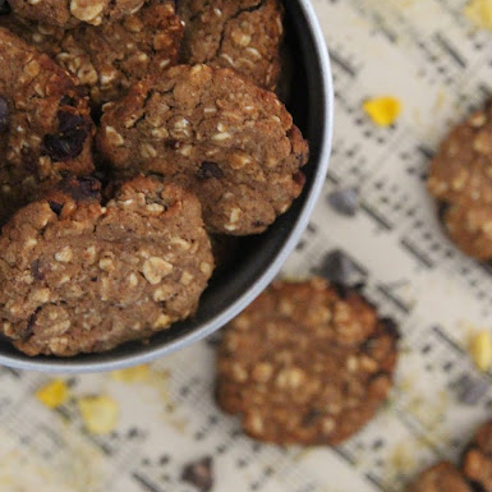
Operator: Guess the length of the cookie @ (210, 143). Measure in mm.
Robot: about 48 mm
